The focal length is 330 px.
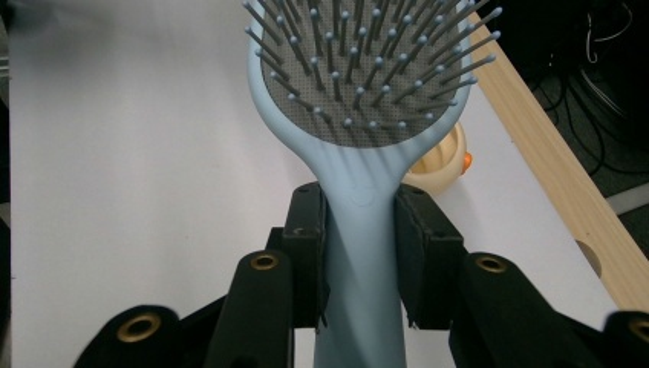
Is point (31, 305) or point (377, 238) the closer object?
point (377, 238)

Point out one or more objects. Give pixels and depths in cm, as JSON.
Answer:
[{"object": "pale blue plastic hairbrush", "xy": [360, 154], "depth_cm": 8.7}]

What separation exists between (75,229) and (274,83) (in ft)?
0.94

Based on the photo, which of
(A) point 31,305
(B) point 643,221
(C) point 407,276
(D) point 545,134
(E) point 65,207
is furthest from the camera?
(B) point 643,221

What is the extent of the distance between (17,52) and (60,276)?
0.25 meters

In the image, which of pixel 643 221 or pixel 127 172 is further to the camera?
pixel 643 221

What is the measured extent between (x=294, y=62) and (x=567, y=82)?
5.974 feet

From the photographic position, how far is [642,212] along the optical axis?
48.13 inches

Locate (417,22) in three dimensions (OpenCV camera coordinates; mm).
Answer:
(25, -43, 88)

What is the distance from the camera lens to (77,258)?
0.27 metres

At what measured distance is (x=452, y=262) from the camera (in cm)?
7.0

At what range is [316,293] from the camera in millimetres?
70

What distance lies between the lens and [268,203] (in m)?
0.32

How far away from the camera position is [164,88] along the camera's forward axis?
35.2 centimetres

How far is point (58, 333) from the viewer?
251mm

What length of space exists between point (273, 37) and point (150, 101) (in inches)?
12.13

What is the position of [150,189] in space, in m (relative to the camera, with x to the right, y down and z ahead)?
(-0.160, 0.005, 0.306)

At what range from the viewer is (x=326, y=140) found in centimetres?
8.7
